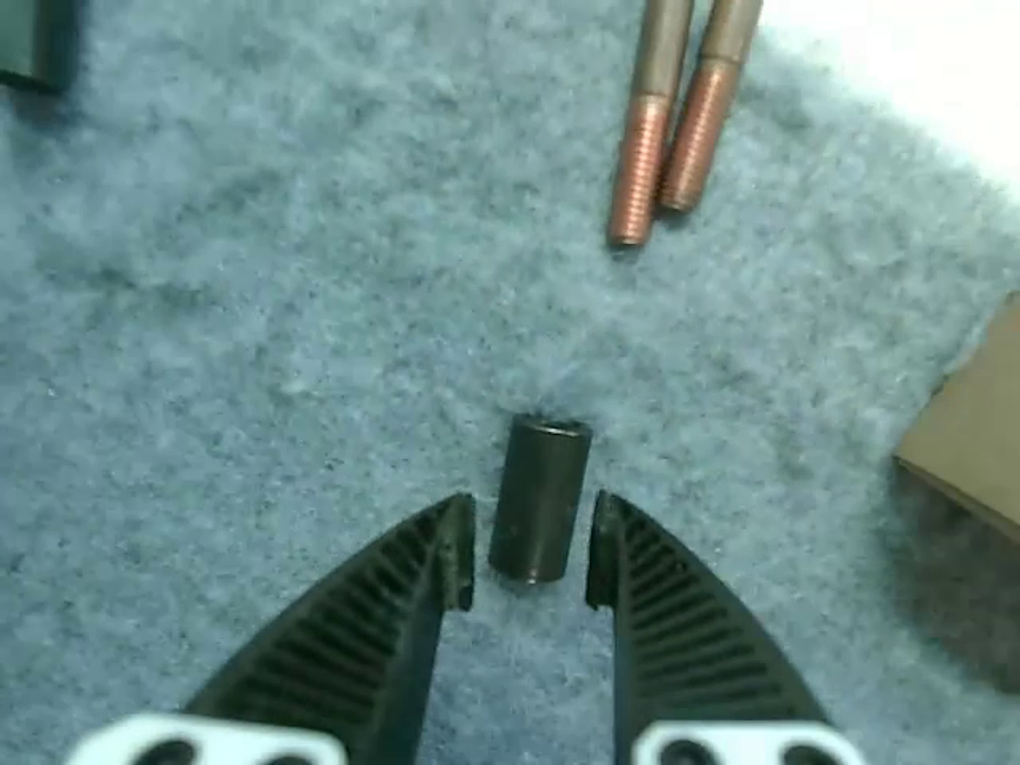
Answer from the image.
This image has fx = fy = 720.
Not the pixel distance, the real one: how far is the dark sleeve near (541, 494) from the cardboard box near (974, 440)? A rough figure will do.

roughly 3 inches

